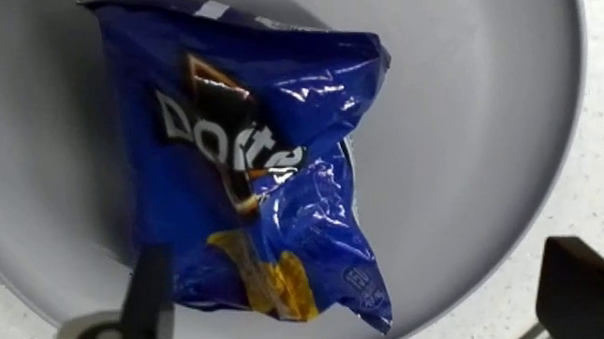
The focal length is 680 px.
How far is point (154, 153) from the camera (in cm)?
24.7
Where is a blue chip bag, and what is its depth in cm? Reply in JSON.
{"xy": [244, 89], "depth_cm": 22.1}
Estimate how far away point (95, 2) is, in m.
0.25
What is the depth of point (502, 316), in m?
0.36
